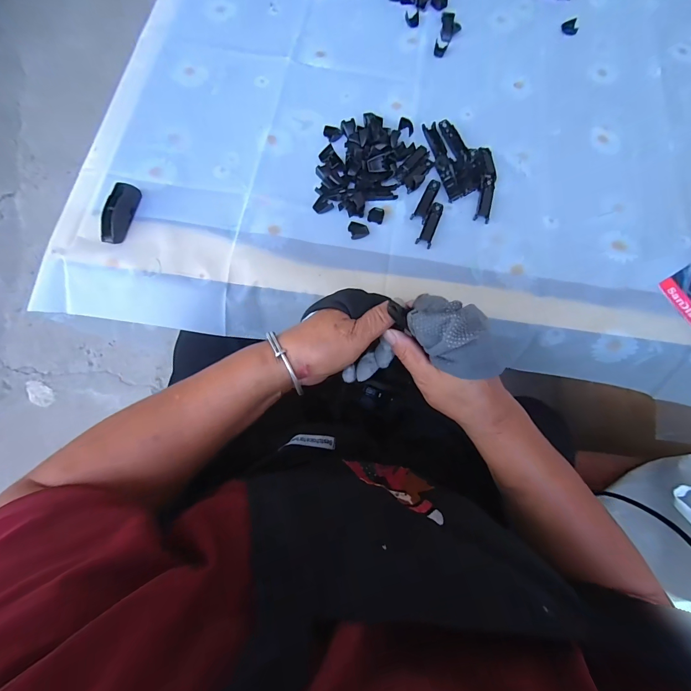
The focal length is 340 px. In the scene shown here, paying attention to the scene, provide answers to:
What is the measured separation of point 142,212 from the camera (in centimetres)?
40.4

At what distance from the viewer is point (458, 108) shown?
47.3cm

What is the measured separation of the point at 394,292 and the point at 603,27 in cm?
57.5

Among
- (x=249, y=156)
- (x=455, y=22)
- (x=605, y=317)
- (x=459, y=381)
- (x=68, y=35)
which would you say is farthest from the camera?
(x=68, y=35)

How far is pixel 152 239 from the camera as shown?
0.398 meters

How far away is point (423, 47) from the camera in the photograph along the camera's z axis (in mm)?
498

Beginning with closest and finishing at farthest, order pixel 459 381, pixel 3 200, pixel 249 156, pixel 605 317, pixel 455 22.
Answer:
pixel 459 381 → pixel 605 317 → pixel 249 156 → pixel 455 22 → pixel 3 200

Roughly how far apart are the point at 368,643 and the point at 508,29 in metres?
0.759

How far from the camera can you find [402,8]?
1.704ft

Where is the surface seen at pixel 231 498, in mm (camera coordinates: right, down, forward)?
(-75, 100, 223)

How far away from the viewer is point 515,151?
445 millimetres

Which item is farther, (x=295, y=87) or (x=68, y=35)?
(x=68, y=35)

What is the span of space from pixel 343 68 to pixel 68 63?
1.097 m

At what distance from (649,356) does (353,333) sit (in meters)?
0.364

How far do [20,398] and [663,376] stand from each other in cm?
117.0

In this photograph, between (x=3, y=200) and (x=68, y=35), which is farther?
(x=68, y=35)

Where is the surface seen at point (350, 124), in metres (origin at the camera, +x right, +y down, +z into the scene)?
(0.006, -0.289, 0.447)

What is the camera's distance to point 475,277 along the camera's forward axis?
0.398 m

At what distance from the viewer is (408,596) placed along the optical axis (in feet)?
0.598

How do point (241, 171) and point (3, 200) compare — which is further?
point (3, 200)

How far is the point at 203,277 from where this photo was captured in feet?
1.268

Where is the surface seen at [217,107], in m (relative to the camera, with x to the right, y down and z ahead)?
(-0.168, -0.314, 0.450)

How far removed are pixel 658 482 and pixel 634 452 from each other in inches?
12.08
